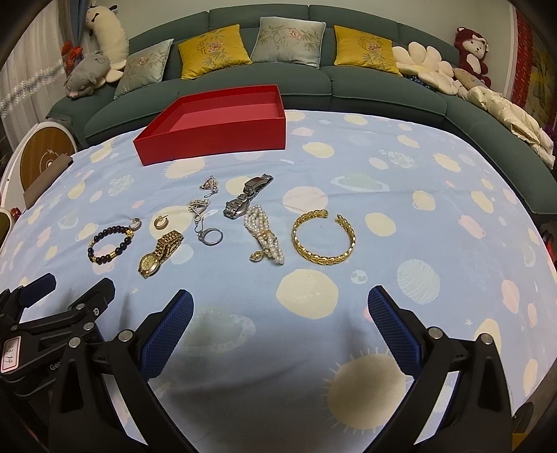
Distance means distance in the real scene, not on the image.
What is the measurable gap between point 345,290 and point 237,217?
0.12 meters

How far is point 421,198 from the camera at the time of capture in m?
0.23

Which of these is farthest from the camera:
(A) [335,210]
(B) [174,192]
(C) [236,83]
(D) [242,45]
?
(D) [242,45]

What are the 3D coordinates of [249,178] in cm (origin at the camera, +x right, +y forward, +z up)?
(-3.6, 25.7, 5.8)

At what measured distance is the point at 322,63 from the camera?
1015 millimetres

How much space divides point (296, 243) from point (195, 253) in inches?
3.65

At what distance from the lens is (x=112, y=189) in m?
0.27

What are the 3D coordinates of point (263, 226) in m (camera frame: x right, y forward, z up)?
(-0.014, 0.194, -0.001)

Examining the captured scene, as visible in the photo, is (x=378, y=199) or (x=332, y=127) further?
(x=332, y=127)

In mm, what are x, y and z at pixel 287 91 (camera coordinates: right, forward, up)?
(37, 794, 581)

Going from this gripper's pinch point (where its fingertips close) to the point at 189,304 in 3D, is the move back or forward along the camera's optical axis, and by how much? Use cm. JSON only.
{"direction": "back", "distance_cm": 2.6}

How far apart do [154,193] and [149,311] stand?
0.533 ft

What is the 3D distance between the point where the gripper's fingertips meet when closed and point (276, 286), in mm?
37

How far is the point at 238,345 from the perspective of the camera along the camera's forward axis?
0.13m

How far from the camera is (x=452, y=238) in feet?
0.61

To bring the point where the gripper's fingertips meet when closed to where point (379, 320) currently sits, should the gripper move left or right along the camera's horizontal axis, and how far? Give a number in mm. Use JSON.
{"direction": "right", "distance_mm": 50}

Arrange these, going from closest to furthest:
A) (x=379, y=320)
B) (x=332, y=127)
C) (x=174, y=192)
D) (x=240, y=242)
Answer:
(x=379, y=320)
(x=240, y=242)
(x=174, y=192)
(x=332, y=127)

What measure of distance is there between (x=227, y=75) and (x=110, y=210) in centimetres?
92.5

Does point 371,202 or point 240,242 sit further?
point 371,202

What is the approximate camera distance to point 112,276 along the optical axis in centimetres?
16.7

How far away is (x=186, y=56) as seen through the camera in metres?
0.92

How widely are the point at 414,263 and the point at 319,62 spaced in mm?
1300

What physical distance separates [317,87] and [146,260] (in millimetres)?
936

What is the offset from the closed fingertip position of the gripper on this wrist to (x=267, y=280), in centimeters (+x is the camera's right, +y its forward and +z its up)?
(-1.0, 3.9, -0.7)

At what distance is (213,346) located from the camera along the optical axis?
0.13 metres

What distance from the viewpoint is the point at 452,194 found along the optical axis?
235mm

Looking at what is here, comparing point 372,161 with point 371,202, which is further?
point 372,161
